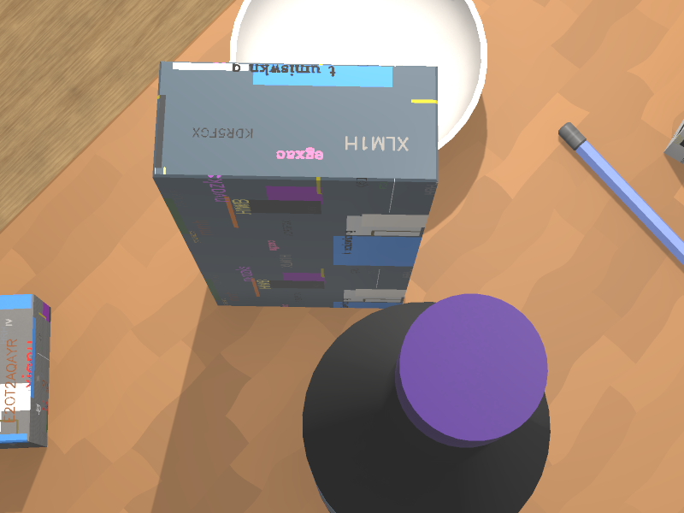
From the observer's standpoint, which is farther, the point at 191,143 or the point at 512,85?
the point at 512,85

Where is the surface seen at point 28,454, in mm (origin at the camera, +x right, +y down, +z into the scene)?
(-148, 94, 508)

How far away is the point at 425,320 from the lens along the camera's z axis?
8.61 inches

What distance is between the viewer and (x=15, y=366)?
0.485m

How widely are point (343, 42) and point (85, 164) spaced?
0.147m

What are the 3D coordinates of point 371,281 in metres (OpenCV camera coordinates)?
(0.013, 0.011, 0.470)

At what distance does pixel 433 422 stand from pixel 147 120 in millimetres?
371

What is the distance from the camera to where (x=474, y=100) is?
0.513 metres

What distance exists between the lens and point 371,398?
28.4cm

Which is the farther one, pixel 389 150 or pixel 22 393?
pixel 22 393

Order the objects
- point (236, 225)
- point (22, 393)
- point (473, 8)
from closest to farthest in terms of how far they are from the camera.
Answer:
point (236, 225), point (22, 393), point (473, 8)

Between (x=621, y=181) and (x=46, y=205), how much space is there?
28.8cm

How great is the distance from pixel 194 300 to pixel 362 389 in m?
0.248

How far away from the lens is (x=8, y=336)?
0.489 metres

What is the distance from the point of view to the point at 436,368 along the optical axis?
0.709 ft

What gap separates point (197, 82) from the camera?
13.54 inches

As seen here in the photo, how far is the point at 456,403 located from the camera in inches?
8.44
